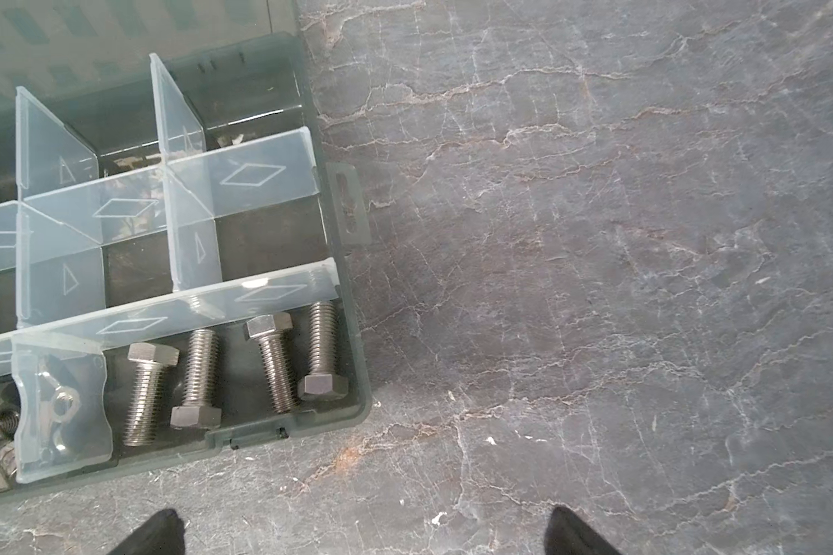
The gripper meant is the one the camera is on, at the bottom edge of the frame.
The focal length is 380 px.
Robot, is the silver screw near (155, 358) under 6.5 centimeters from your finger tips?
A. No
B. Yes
A
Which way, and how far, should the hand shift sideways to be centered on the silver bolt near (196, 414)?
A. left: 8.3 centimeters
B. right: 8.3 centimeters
A
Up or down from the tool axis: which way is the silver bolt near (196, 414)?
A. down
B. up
A
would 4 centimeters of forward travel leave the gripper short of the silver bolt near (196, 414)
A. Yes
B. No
A
